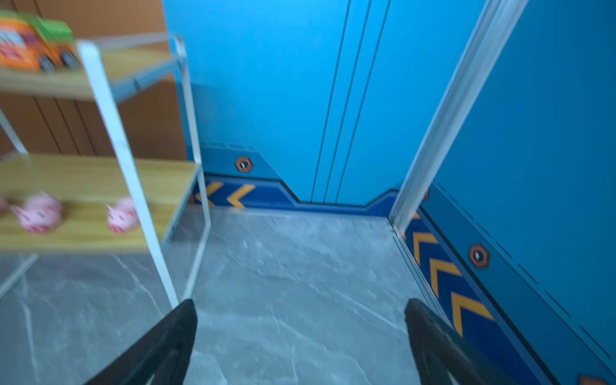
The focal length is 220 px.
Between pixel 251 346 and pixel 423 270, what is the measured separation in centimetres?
44.7

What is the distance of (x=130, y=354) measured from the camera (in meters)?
0.065

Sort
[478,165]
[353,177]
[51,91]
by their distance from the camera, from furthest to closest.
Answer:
[353,177] → [478,165] → [51,91]

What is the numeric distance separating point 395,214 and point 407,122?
26.2cm

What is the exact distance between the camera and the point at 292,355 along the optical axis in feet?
1.100

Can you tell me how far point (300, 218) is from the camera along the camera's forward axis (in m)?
0.583

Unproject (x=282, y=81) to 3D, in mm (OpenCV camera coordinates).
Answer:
(-37, -203, 451)

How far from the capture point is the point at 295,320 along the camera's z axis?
0.376 metres

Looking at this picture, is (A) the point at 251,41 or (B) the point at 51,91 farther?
(A) the point at 251,41

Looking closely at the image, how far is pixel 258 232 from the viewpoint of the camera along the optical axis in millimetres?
523

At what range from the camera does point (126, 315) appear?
345 mm

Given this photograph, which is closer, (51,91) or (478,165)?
(51,91)

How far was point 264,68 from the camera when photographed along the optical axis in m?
0.435

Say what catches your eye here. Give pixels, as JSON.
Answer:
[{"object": "orange-green vehicle", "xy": [33, 43]}]

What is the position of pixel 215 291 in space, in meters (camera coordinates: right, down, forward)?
(-0.155, 0.181, 0.396)

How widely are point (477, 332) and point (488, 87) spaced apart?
437mm

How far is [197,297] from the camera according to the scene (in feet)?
1.255

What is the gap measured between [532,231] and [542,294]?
0.084 meters
